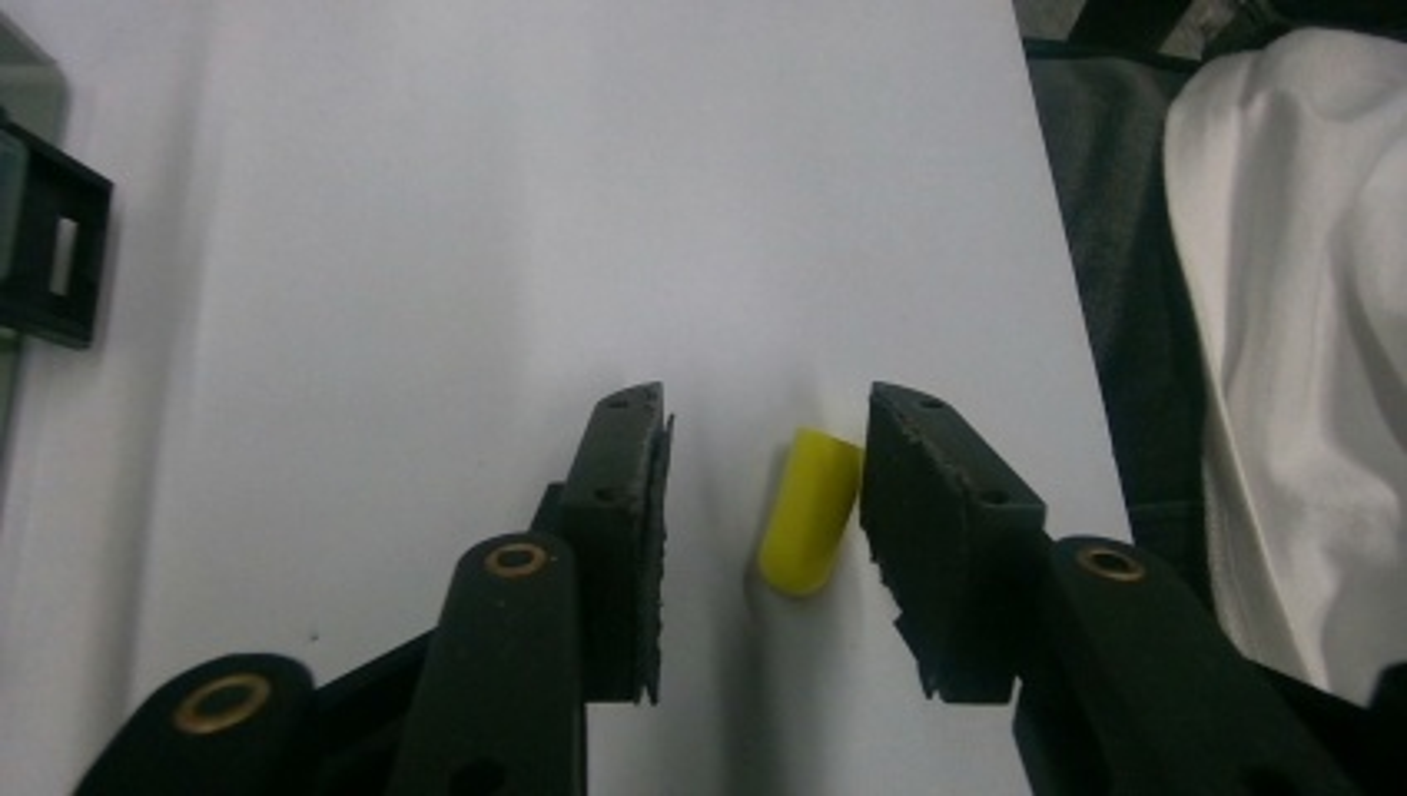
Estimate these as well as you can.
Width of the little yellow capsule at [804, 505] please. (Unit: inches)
Just about 0.5 in.
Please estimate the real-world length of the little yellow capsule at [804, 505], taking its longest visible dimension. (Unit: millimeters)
Roughly 26 mm.
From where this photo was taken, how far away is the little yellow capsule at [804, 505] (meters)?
About 0.114 m.
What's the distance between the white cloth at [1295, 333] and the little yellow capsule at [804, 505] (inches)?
I'd say 6.6 in.
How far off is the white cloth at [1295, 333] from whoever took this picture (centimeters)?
19.2 cm or so.
